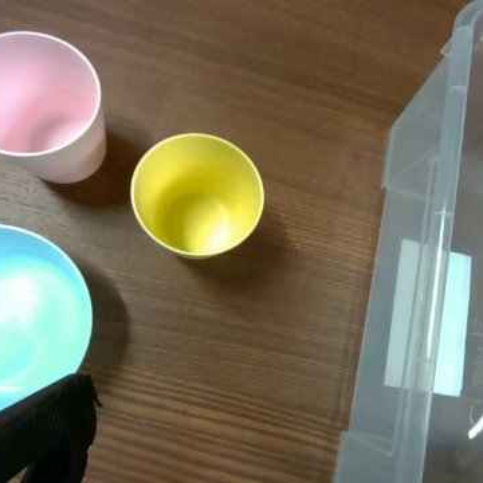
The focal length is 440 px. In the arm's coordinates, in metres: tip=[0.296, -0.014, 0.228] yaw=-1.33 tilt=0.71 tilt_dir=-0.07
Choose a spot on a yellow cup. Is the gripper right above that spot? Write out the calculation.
Yellow cup: at (196, 188)
Where the gripper would land: (224, 353)
Gap right in the picture: about -0.026 m
Gap up in the picture: about 0.121 m
Picture right, in the arm's axes = (cos(yaw), sin(yaw)) = (cos(-1.33), sin(-1.33)) = (0.238, -0.971)
Picture up, in the arm's axes = (-sin(yaw), cos(yaw)) = (0.971, 0.238)
Move = gap right * picture right + gap up * picture up = -0.026 * (0.238, -0.971) + 0.121 * (0.971, 0.238) = (0.111, 0.054) m
New position = tip + move = (0.296, -0.014) + (0.111, 0.054) = (0.407, 0.040) m
Distance to move = sqrt(0.111^2 + 0.054^2) = 0.123 m
Lined up (within 0.02 m)? 0.123 >= 0.02, so no
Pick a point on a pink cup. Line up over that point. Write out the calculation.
Pink cup: at (24, 85)
Where the gripper would land: (224, 353)
Gap right in the picture: about -0.138 m
Gap up in the picture: about 0.171 m
Picture right, in the arm's axes = (cos(yaw), sin(yaw)) = (cos(-1.33), sin(-1.33)) = (0.238, -0.971)
Picture up, in the arm's axes = (-sin(yaw), cos(yaw)) = (0.971, 0.238)
Move = gap right * picture right + gap up * picture up = -0.138 * (0.238, -0.971) + 0.171 * (0.971, 0.238) = (0.133, 0.175) m
New position = tip + move = (0.296, -0.014) + (0.133, 0.175) = (0.429, 0.161) m
Distance to move = sqrt(0.133^2 + 0.175^2) = 0.220 m
Lined up to begin with (within 0.02 m)? 0.220 >= 0.02, so no
